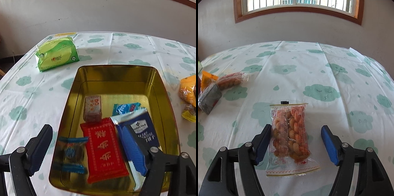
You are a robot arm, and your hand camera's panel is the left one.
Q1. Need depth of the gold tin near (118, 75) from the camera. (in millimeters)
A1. 261 millimeters

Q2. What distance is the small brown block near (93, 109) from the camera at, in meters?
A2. 0.200 meters

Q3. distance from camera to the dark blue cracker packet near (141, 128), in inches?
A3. 6.3 inches

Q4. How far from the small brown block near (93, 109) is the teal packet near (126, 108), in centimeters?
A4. 5.6 centimeters

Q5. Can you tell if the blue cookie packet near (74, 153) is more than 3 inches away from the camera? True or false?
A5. true

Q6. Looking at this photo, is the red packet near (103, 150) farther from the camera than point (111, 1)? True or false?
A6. false

